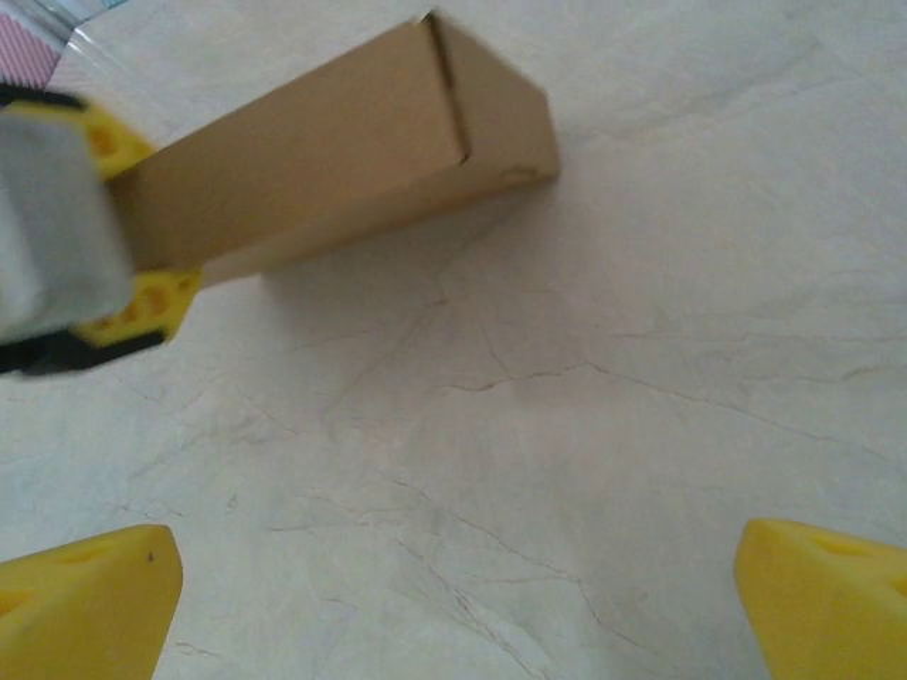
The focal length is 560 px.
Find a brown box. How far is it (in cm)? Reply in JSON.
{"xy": [411, 128], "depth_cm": 15.6}
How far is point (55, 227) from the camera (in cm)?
10.8
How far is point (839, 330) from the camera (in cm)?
19.8
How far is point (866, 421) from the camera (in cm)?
18.5
